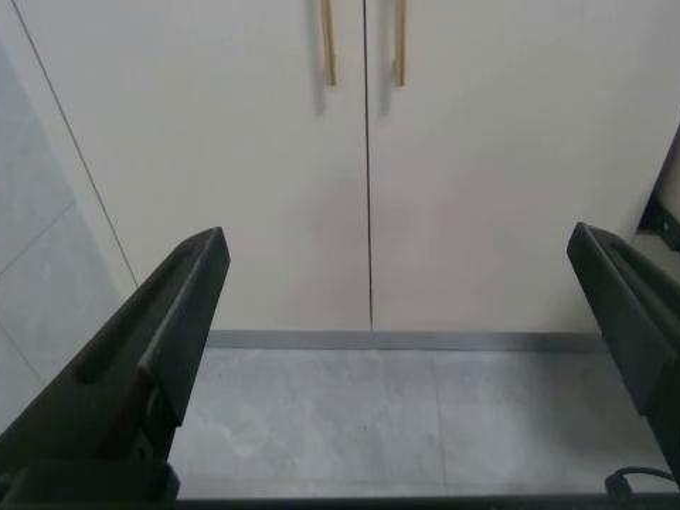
nearer the camera? point (x=488, y=301) or the cabinet doors located at (x=369, y=142) Answer: cabinet doors located at (x=369, y=142)
what is distance of point (x=510, y=160) to the camera
Use cm. No need to be exact. Digits only. Answer: 63
What's the straight distance from the cabinet doors located at (x=369, y=142) over to point (x=146, y=199) in cm? No need to be exact. Digits only. Answer: 35
Tell me the distance between the camera and point (x=55, y=201). Use cm. No need to be exact. Digits only. Answer: 69
